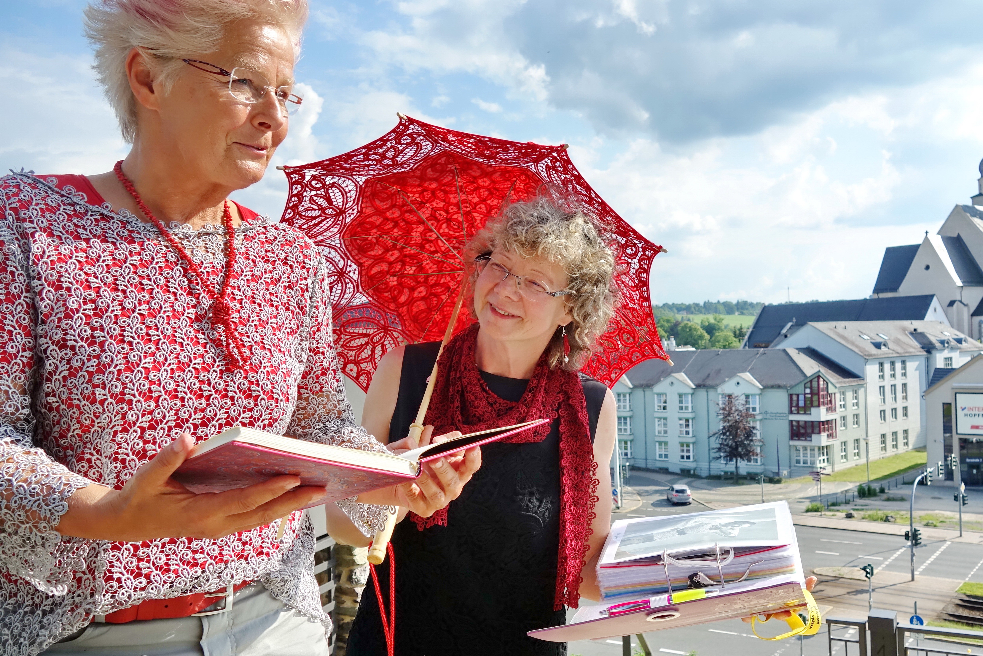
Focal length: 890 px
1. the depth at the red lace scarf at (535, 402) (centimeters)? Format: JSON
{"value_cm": 136.5}
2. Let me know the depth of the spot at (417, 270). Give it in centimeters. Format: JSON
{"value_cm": 160.9}
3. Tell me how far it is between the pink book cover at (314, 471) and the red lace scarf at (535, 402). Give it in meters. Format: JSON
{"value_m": 0.634}
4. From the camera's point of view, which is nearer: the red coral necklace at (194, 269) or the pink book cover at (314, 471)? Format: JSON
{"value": "pink book cover"}
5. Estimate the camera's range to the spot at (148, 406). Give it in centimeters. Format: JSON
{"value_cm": 84.9}
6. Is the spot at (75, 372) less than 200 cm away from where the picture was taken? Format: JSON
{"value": true}
